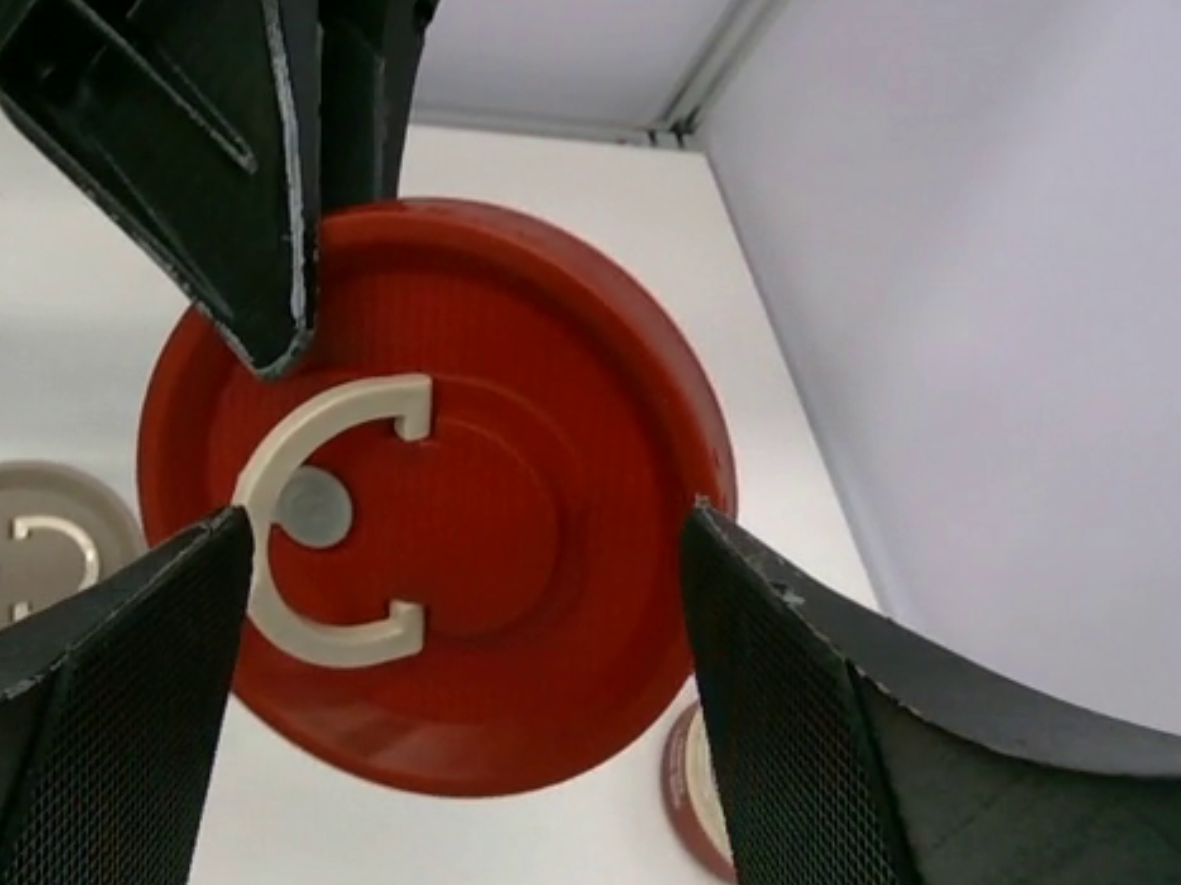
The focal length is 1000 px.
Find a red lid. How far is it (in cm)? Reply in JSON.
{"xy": [524, 524], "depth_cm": 17.9}
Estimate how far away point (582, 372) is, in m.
0.172
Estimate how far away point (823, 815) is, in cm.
8.8
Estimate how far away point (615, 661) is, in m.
0.182
